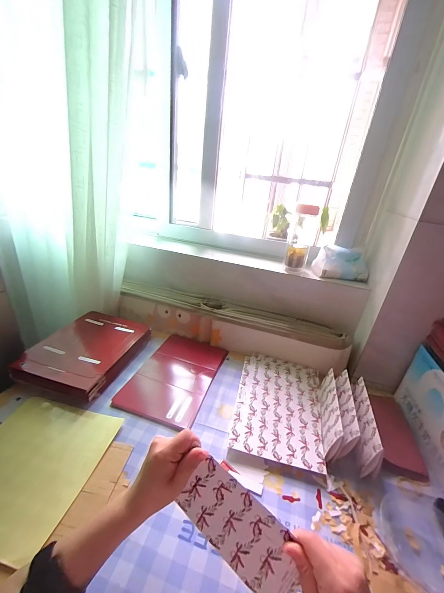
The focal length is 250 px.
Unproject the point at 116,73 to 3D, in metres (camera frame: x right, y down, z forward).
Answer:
(-0.227, -0.480, 0.543)

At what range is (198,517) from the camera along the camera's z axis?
302 millimetres

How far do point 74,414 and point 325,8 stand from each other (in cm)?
131.7

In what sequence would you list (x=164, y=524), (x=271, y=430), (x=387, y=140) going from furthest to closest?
1. (x=387, y=140)
2. (x=271, y=430)
3. (x=164, y=524)

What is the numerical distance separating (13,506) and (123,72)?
2.661 ft

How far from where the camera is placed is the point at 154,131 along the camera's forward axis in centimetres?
70.0

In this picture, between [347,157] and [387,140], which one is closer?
[387,140]

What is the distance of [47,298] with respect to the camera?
0.87 meters

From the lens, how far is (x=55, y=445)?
0.43 meters

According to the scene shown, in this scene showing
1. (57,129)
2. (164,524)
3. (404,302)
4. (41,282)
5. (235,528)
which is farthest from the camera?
(57,129)

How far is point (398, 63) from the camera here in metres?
0.56

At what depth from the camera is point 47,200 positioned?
92.6 centimetres

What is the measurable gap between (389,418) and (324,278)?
0.36 m

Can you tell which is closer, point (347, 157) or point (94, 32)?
point (94, 32)

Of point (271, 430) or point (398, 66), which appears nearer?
point (271, 430)

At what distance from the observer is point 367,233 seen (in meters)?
0.72

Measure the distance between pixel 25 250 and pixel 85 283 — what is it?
229 millimetres

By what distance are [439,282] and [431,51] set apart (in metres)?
0.50

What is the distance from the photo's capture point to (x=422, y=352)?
21.70 inches

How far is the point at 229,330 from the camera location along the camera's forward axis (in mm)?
714

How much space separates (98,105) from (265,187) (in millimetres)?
667

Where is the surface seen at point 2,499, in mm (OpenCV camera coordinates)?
(-310, 287, 356)

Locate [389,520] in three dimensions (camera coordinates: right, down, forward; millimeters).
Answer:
(259, 347, 391)
